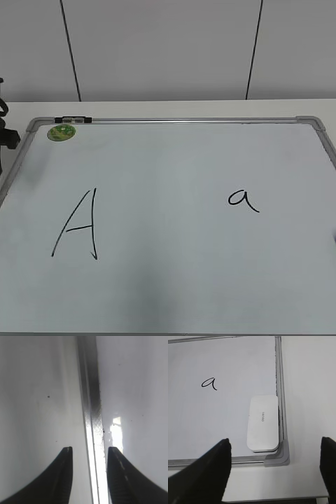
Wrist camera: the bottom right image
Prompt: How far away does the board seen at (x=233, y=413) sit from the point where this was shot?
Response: about 39.8cm

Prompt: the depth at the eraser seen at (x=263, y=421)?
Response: about 35.1cm

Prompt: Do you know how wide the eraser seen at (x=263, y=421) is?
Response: about 6.1cm

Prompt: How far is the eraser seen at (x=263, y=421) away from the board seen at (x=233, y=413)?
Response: about 8.7cm

